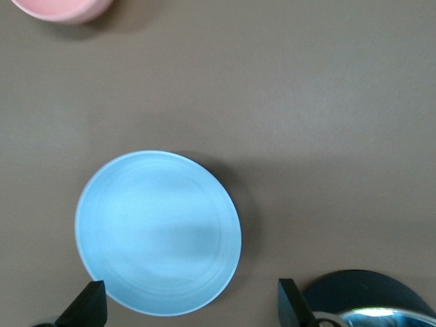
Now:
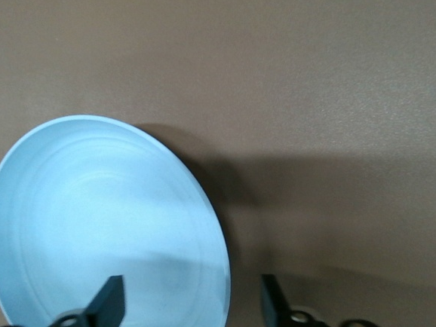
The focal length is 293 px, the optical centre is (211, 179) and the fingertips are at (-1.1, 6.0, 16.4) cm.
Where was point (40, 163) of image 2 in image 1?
[110, 181]
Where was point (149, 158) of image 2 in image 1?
[182, 170]
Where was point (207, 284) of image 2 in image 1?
[225, 239]
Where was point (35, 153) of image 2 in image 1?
[108, 176]
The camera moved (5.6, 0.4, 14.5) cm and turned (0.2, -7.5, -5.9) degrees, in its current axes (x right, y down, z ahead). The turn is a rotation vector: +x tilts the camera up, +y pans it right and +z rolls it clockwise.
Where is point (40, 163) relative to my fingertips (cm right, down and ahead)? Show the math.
Match in image 1: (110, 181)
Lens distortion: small
Without the rotation = (110, 181) rotated by (-0.2, 7.5, 5.9) degrees = (151, 174)
Shift in x = 151 - 40 = 111 px
Pixels from centre = 151 - 211 = -60 px
Depth = (focal length * move right - pixels from centre * move ahead) / shift = (293 * 5.6 - (-60) * 14.5) / 111 = (1640.8 - (-870)) / 111 = 2510.8 / 111 = 22.6 cm
Right of the camera ≈ -13.4 cm
Down from the camera ≈ -1.2 cm
Offset = (right, down, depth) - fingertips = (-13.4, -1.2, 22.6) - (-1.1, 6.0, 16.4) = (-12.3, -7.2, 6.2) cm
Between the fingers? no
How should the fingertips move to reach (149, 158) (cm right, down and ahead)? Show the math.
Match in image 1: (182, 170)
Lens distortion: small
Without the rotation = (182, 170) rotated by (-0.2, 7.5, 5.9) degrees = (221, 170)
Shift in x = 221 - 149 = 72 px
Pixels from centre = 221 - 211 = 10 px
Depth = (focal length * move right - pixels from centre * move ahead) / shift = (293 * 5.6 - 10 * 14.5) / 72 = (1640.8 - 145) / 72 = 1495.8 / 72 = 20.8 cm
Right of the camera = (x - centre x) * depth / focal length = (149 - 211) * 20.8 / 293 = -4.4 cm
Down from the camera = (y - centre y) * depth / focal length = (158 - 179) * 20.8 / 293 = -1.5 cm
Offset = (right, down, depth) - fingertips = (-4.4, -1.5, 20.8) - (-1.1, 6.0, 16.4) = (-3.3, -7.5, 4.4) cm
Between the fingers? no
